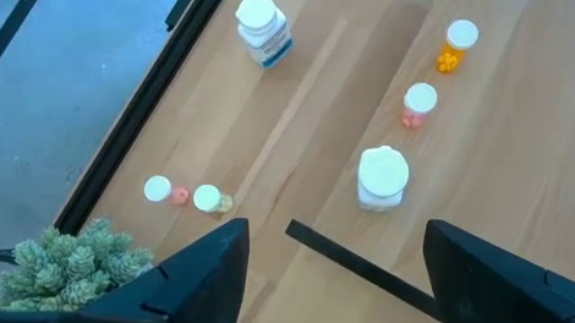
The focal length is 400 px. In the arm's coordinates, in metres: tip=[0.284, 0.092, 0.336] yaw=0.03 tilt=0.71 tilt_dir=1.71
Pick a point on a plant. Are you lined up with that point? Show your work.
Plant: pixel (72, 267)
Spot straight below the gripper: (340, 302)
Offset right in the image ≈ -0.226 m
Offset up in the image ≈ 0.023 m
Image right, in the arm's axes = (cos(yaw), sin(yaw)) = (cos(0.03), sin(0.03)) = (1.000, 0.030)
Image up, in the arm's axes = (-sin(yaw), cos(yaw)) = (-0.030, 1.000)
Move = offset right × image right + offset up × image up = -0.226 × (1.000, 0.030) + 0.023 × (-0.030, 1.000) = (-0.227, 0.016) m
New position = tip + move = (0.284, 0.092) + (-0.227, 0.016) = (0.057, 0.108) m
Length of the move = √((-0.227)² + 0.016²) = 0.228 m
Lined up (within 0.02 m)? 0.228 ≥ 0.02, so no
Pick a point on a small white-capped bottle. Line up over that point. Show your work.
Small white-capped bottle: pixel (263, 27)
Spot straight below the gripper: (340, 302)
Offset right in the image ≈ -0.070 m
Offset up in the image ≈ 0.265 m
Image right, in the arm's axes = (cos(yaw), sin(yaw)) = (cos(0.03), sin(0.03)) = (1.000, 0.030)
Image up, in the arm's axes = (-sin(yaw), cos(yaw)) = (-0.030, 1.000)
Move = offset right × image right + offset up × image up = -0.070 × (1.000, 0.030) + 0.265 × (-0.030, 1.000) = (-0.078, 0.263) m
New position = tip + move = (0.284, 0.092) + (-0.078, 0.263) = (0.206, 0.355) m
Length of the move = √((-0.078)² + 0.263²) = 0.274 m
Lined up before the move (within 0.02 m)? 0.274 ≥ 0.02, so no
